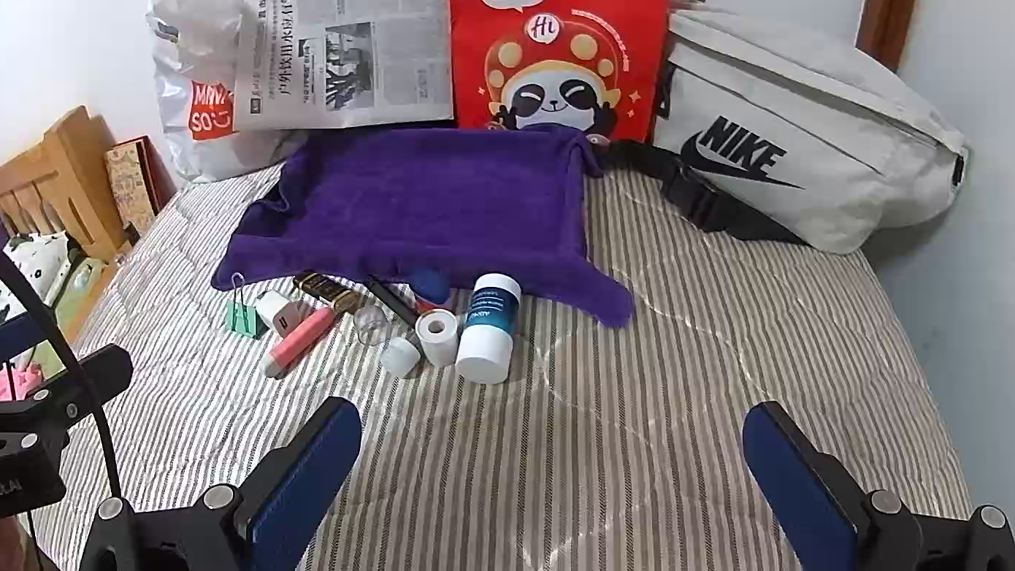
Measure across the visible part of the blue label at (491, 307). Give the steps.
Actual size ≈ 3.3 cm
Edges: (469, 304), (516, 312)
Apparent size = √((516 - 469)² + (312 - 304)²) = 48 px
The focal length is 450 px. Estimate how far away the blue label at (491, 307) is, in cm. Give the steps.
Distance from the camera = focal length × actual size / apparent size = 450 × 3.3 / 48 = 30.9 cm
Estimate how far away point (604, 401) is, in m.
0.293
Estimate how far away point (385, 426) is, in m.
0.272
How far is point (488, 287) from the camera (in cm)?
31.9
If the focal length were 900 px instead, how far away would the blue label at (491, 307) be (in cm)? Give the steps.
Distance from the camera = focal length × actual size / apparent size = 900 × 3.3 / 48 = 61.9 cm
